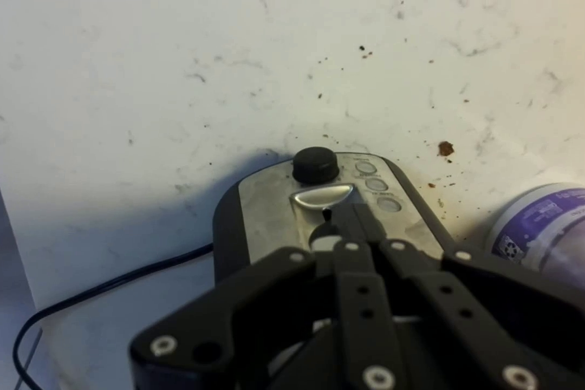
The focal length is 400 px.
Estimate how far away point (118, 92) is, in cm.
24.5
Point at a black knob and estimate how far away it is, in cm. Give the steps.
Position in the image: (316, 167)
Edge pixels: (293, 166), (337, 166)
Apparent size = 337 − 293 = 44 px
Actual size ≈ 2.7 cm
Distance = focal length × actual size / apparent size = 400 × 2.7 / 44 = 24.5 cm
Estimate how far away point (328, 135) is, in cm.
28.2
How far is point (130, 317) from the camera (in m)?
0.350
